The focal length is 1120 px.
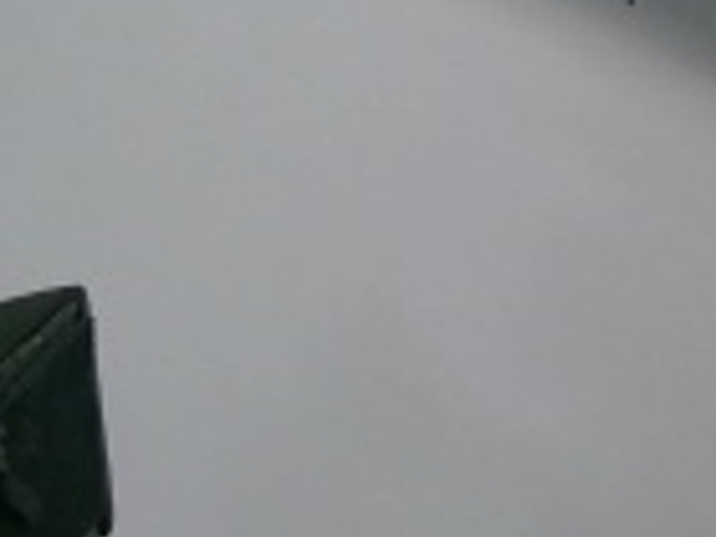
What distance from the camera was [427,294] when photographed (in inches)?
7.70

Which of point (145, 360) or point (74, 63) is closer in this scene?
point (145, 360)

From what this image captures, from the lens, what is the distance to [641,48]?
21.9cm

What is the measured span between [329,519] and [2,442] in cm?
10.1

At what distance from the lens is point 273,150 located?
0.733 feet

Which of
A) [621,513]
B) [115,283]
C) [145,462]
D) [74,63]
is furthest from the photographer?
[74,63]

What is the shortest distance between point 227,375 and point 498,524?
55 mm

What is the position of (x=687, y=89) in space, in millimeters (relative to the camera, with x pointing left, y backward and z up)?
(-65, -211, 35)

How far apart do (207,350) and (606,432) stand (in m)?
0.071

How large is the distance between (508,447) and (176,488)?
54mm

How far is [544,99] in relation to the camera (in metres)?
0.217

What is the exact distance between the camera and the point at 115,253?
0.710 feet

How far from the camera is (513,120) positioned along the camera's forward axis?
0.215 m

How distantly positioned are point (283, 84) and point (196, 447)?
83 millimetres

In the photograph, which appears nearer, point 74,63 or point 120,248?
point 120,248

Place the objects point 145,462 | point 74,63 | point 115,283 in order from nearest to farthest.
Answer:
point 145,462 → point 115,283 → point 74,63

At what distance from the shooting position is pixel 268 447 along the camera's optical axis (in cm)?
18.5

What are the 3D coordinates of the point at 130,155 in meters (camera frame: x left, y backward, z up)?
(0.044, -0.231, 0.023)

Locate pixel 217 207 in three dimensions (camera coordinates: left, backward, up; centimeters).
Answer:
(2.6, -21.8, 1.2)

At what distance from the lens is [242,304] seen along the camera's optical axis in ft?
0.666

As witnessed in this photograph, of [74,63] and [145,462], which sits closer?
[145,462]

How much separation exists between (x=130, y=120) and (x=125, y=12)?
3.5 cm

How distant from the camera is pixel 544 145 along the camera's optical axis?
210 millimetres
